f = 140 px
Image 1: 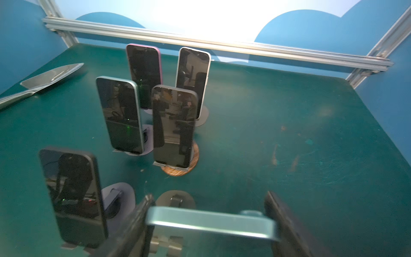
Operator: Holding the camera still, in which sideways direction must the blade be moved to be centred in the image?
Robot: right
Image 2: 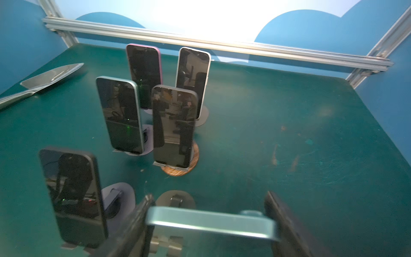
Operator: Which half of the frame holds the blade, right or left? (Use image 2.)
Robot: left
